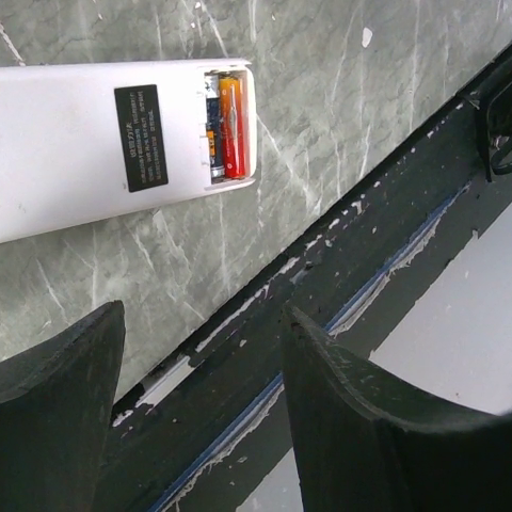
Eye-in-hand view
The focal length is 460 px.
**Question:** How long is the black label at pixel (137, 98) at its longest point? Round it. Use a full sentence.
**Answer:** The true length of the black label at pixel (137, 98), not its pixel size, is 4 centimeters.

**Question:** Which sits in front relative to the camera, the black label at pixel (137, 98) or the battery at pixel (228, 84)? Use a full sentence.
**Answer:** When the black label at pixel (137, 98) and the battery at pixel (228, 84) are compared by distance to the camera, the closer is the black label.

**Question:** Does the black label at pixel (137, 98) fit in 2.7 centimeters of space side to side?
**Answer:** yes

